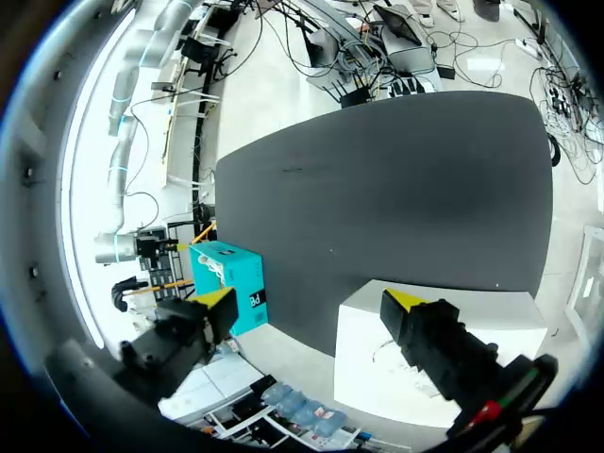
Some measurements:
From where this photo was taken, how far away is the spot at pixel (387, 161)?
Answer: 0.37 m
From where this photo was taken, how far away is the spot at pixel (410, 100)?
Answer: 0.31 m
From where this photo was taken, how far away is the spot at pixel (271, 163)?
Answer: 0.61 m
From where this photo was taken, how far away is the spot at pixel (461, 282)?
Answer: 0.29 m
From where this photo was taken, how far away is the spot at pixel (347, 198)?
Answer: 0.44 m
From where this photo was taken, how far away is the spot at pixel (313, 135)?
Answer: 0.49 m
